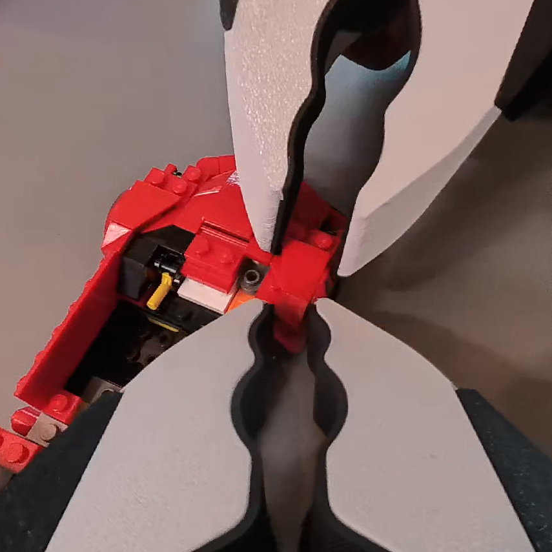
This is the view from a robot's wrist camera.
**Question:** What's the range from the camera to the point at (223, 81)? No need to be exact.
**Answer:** 23 centimetres

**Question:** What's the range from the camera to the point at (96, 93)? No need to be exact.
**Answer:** 23 centimetres

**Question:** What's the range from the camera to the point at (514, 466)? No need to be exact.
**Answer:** 8 centimetres

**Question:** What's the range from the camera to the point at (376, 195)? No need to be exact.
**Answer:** 13 centimetres

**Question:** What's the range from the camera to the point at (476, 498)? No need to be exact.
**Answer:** 7 centimetres

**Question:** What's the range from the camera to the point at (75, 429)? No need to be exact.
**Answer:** 9 centimetres

